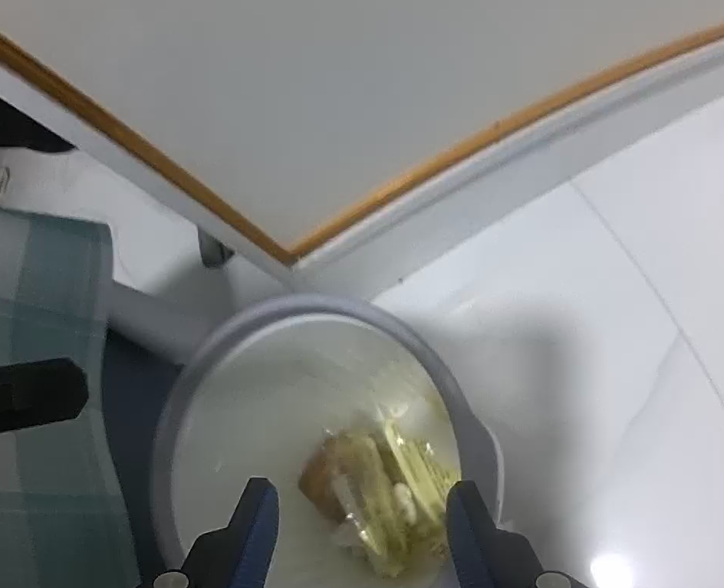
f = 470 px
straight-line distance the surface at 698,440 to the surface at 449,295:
0.282 m
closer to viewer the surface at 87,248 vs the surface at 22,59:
the surface at 22,59
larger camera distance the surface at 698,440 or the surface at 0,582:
the surface at 698,440
